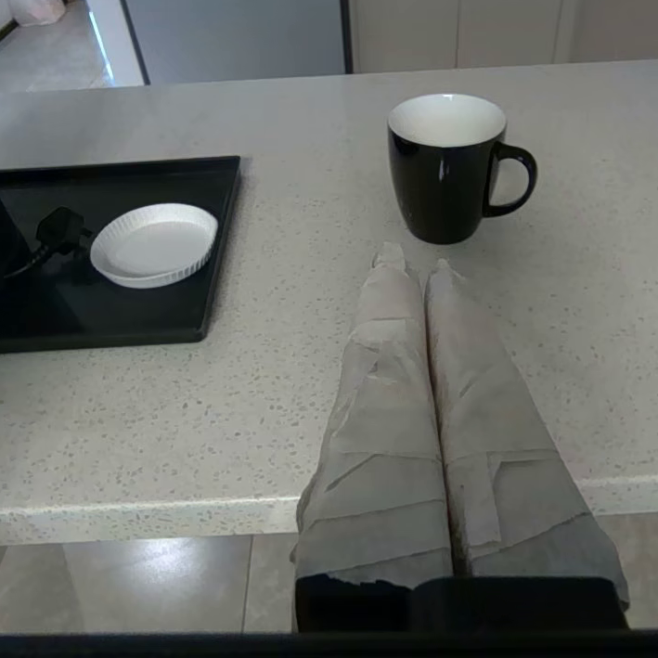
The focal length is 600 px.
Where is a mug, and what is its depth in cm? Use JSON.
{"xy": [448, 165], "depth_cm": 42.7}
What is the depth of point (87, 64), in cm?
302.4
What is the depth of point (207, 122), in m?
0.641
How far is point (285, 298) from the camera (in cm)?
43.9
